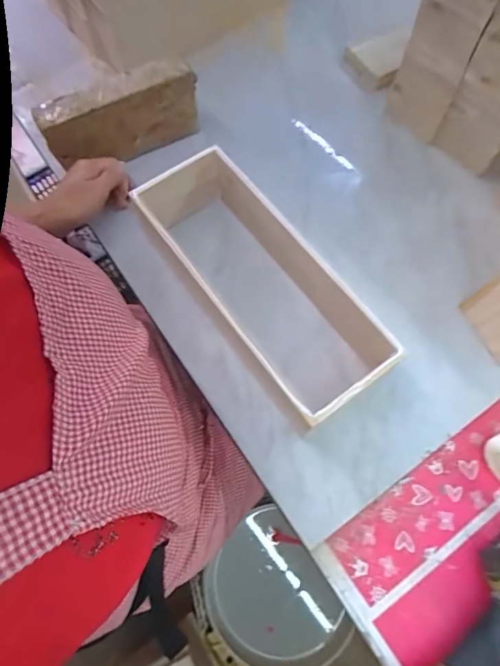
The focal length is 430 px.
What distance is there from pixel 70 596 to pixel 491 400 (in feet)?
1.52

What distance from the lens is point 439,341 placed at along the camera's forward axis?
527 millimetres

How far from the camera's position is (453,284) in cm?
54.5

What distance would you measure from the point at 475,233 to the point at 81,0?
649 mm

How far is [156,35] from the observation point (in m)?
0.64

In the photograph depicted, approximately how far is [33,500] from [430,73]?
2.094 feet

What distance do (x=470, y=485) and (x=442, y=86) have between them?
1.614 feet

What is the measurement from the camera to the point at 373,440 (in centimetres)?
48.0

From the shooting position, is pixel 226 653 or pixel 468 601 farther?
pixel 226 653

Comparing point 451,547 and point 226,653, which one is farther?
point 226,653

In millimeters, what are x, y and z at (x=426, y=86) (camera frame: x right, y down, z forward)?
(235, -328, 569)

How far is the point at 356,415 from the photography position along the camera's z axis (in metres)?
0.49

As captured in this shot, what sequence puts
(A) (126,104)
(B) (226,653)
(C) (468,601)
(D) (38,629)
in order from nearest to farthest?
1. (D) (38,629)
2. (C) (468,601)
3. (A) (126,104)
4. (B) (226,653)

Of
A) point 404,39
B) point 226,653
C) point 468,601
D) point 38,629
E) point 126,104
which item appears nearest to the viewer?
point 38,629

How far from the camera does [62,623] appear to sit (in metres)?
0.22

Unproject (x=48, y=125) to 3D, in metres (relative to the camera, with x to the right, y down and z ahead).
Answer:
(-0.248, -0.255, 0.526)

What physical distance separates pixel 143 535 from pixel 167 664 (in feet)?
1.39

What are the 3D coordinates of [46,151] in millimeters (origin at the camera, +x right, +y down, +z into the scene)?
(-289, -258, 606)

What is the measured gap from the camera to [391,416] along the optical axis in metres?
0.49

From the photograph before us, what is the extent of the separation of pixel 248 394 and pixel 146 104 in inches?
15.76

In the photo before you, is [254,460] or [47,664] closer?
[47,664]

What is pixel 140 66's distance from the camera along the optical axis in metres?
0.54

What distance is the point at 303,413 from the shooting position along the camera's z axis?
15.94 inches
